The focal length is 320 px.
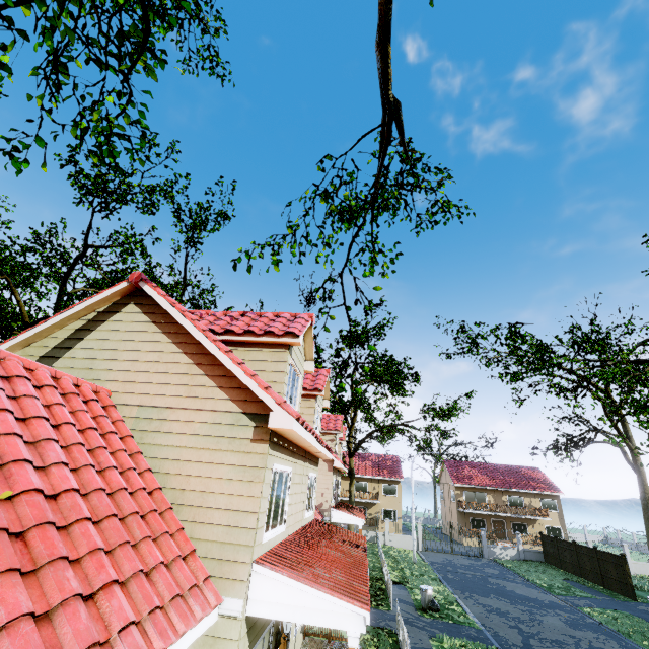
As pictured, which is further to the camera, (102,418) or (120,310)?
(120,310)

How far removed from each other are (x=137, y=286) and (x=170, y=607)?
6.78 meters

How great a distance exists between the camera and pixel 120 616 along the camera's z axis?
352 centimetres

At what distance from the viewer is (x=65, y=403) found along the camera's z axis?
18.5 feet

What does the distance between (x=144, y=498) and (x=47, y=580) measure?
2303 millimetres

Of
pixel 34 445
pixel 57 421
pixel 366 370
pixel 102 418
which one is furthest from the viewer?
pixel 366 370

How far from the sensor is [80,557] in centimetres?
371

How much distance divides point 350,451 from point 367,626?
69.1 ft

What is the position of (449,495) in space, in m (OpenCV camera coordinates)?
(17.95, 24.49, 46.50)

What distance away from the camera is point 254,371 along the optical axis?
7.08 m

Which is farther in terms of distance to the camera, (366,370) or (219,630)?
(366,370)

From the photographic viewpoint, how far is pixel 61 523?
3828 millimetres

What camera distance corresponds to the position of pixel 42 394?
5.26m

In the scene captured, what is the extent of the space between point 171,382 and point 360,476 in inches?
1718

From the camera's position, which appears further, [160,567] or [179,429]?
[179,429]

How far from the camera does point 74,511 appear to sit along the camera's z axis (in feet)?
13.2

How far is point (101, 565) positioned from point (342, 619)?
370 cm

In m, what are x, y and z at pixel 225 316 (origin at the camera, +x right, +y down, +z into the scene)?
(-2.74, -0.21, 9.00)

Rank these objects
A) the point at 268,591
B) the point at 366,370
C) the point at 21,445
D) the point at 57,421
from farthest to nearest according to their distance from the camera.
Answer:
the point at 366,370
the point at 268,591
the point at 57,421
the point at 21,445

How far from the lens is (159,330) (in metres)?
7.82

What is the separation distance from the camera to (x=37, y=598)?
3.04 metres

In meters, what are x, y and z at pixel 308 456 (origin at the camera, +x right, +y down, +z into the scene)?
(-0.53, 4.47, 10.96)

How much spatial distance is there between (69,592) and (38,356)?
21.9 ft
